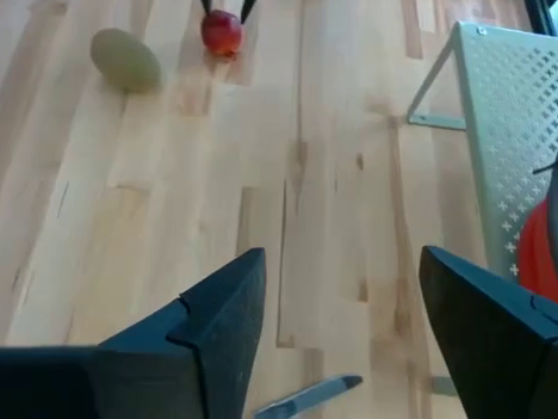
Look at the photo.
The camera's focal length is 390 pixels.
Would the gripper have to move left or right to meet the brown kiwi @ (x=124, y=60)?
left

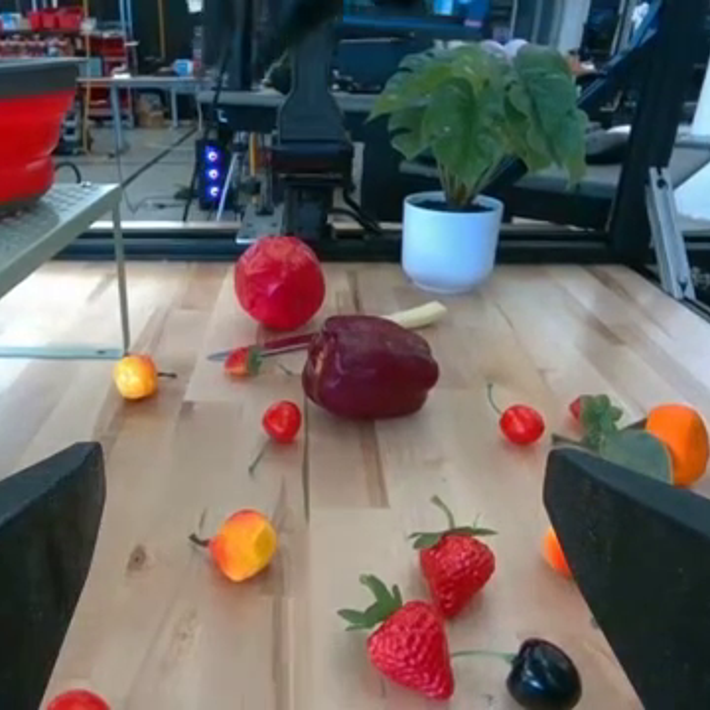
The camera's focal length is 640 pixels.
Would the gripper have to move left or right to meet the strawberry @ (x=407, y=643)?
right

